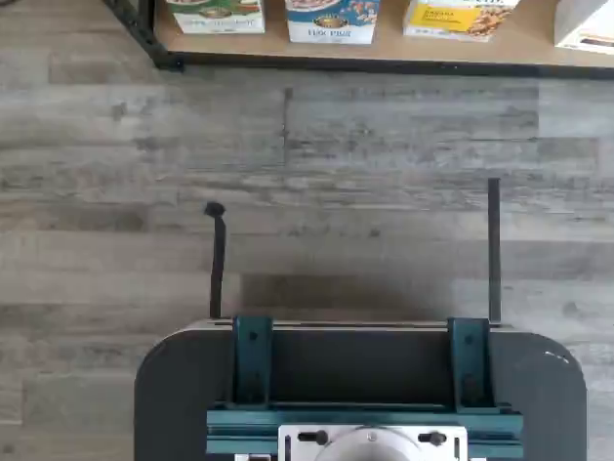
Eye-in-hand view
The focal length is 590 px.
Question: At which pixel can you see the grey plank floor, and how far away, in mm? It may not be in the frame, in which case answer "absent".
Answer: column 308, row 181, 988 millimeters

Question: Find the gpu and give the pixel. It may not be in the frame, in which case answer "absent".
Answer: absent

